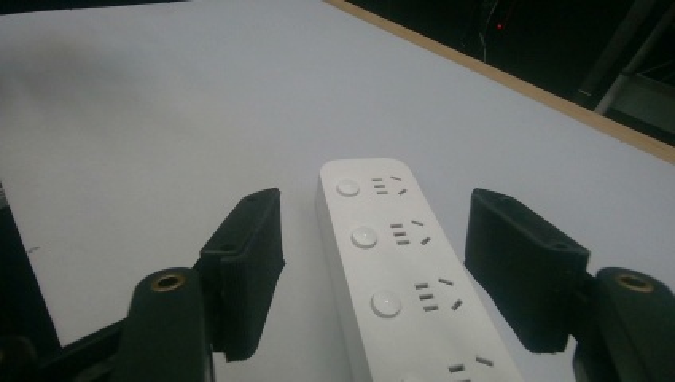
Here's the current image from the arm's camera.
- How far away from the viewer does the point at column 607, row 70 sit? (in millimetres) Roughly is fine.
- 1626 millimeters.
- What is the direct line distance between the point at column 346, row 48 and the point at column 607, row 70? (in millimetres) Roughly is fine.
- 1735 millimeters.
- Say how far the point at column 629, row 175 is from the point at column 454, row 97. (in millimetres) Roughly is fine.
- 194 millimeters.
